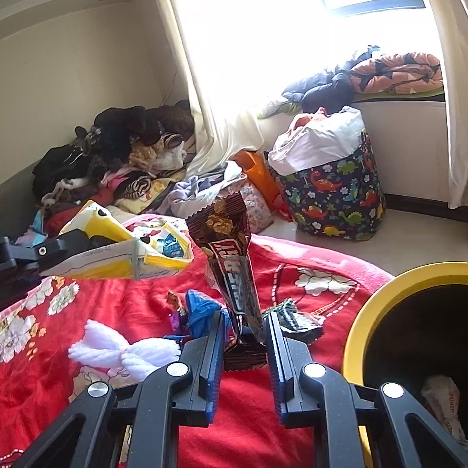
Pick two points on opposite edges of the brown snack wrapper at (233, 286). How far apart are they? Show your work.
Actual size ≈ 7.9 cm
Edge pixels: (213, 203), (253, 367)
Size in pixels = √((253 − 213)² + (367 − 203)²) = 169 px
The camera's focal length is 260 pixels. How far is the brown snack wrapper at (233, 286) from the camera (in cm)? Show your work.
Distance from the camera = focal length × actual size / size in pixels = 260 × 7.9 / 169 = 12.2 cm
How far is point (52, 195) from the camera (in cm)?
134.1
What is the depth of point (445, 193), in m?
1.02
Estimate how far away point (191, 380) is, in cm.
7.5
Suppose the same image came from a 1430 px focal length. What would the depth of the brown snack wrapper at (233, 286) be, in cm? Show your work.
Distance from the camera = focal length × actual size / size in pixels = 1430 × 7.9 / 169 = 66.8 cm
